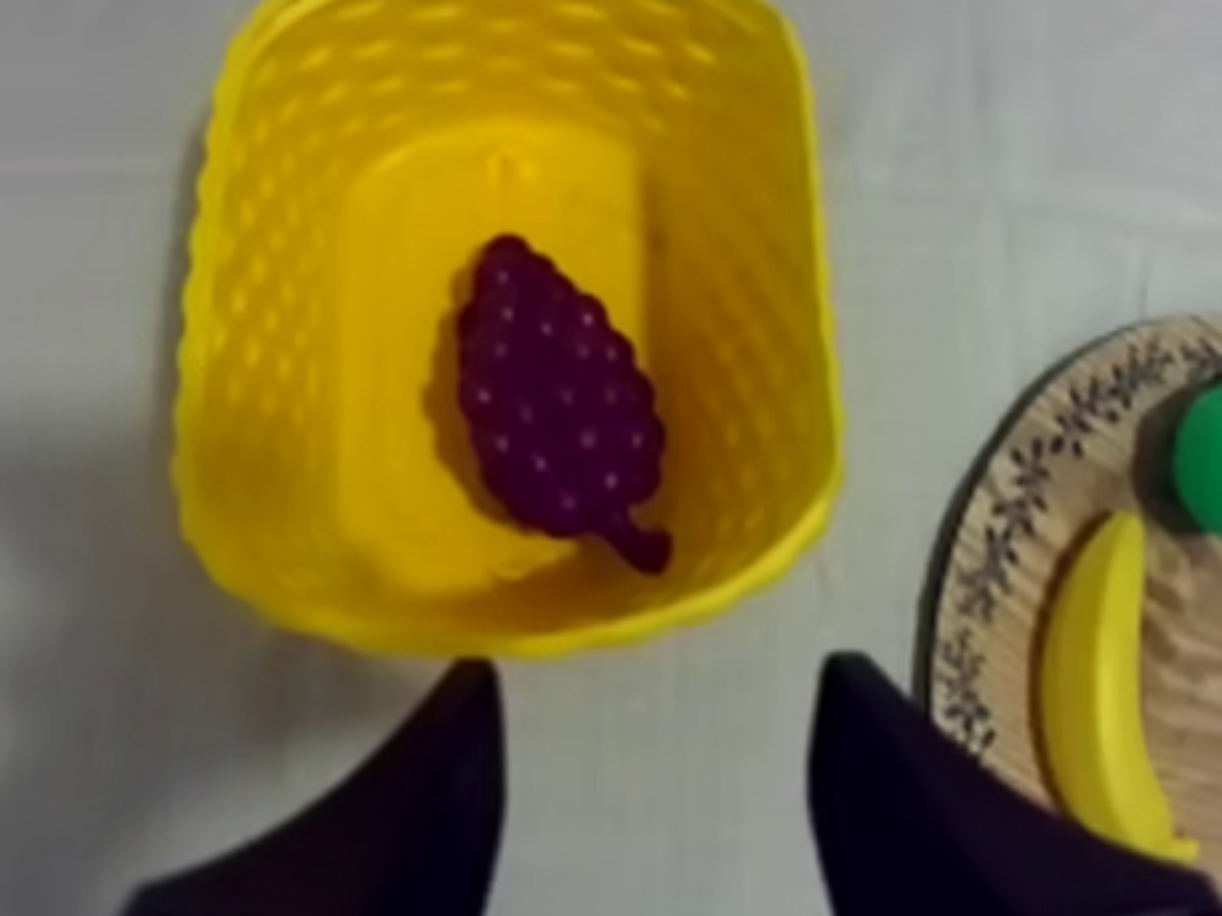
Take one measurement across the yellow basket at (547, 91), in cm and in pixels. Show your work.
Real size ≈ 19.2 cm
Edges: (185, 299), (826, 299)
Size in pixels = 826 - 185 = 641 px
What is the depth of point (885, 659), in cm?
39.7
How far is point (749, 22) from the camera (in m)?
0.329
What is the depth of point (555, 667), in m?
0.384
